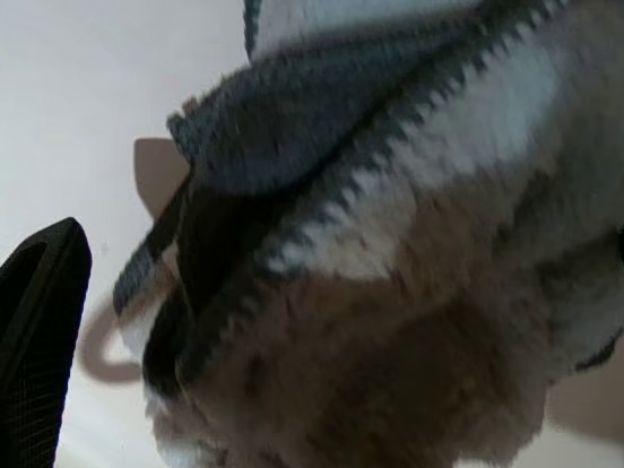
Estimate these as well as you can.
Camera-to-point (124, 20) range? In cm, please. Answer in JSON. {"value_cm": 15}
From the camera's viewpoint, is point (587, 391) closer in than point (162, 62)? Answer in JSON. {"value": false}
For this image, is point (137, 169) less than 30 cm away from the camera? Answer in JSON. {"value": true}
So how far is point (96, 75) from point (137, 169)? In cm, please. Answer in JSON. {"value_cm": 2}
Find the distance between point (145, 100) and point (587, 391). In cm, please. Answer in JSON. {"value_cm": 13}
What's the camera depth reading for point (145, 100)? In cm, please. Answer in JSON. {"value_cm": 15}
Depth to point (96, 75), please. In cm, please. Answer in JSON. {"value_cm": 15}
